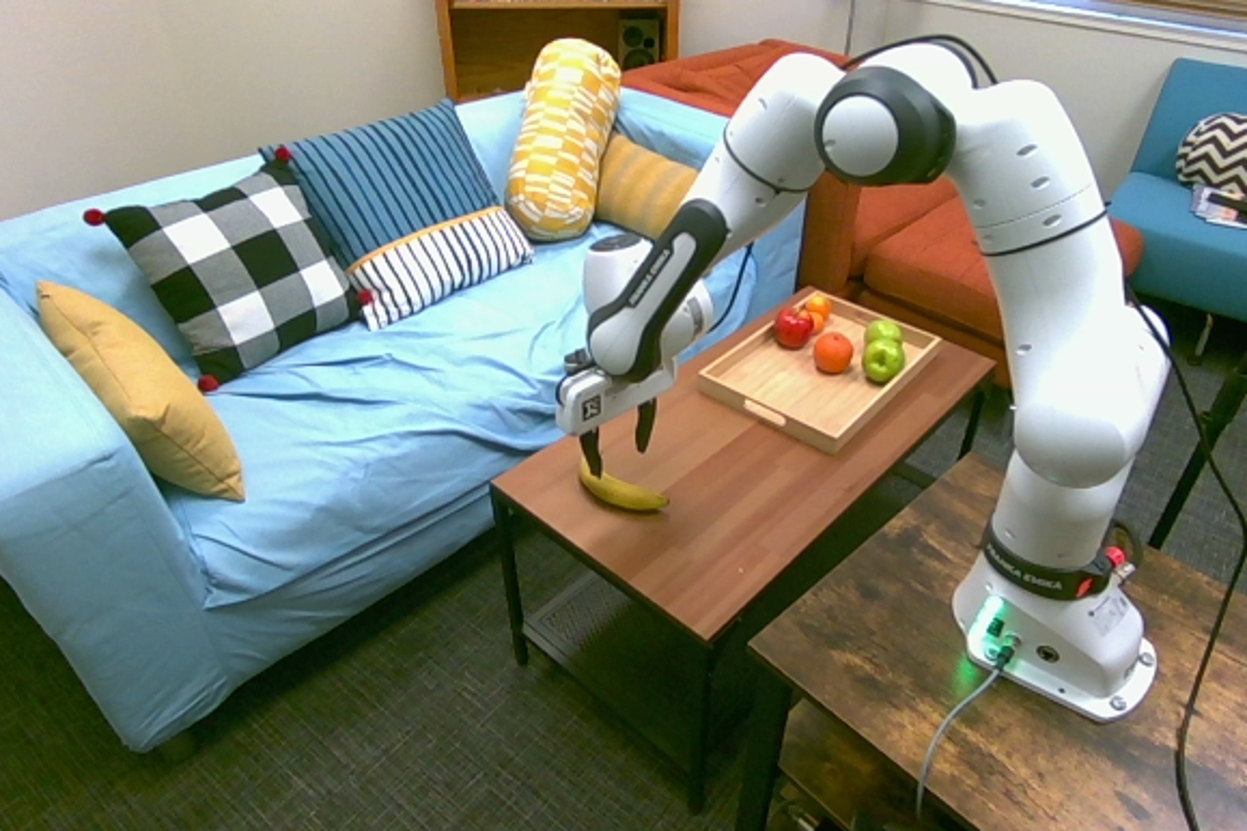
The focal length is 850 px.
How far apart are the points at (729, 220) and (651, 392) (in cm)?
39.2
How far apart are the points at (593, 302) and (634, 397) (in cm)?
17.3
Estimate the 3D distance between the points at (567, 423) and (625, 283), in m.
0.21
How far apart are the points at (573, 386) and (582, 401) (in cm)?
2.4
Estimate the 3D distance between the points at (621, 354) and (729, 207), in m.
0.21
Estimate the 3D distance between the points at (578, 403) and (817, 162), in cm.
45.4
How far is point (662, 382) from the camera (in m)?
1.24
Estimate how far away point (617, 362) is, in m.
1.00
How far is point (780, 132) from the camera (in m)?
0.84
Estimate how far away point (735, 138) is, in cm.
87.8
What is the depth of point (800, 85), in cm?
82.2
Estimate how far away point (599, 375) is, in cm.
115.1
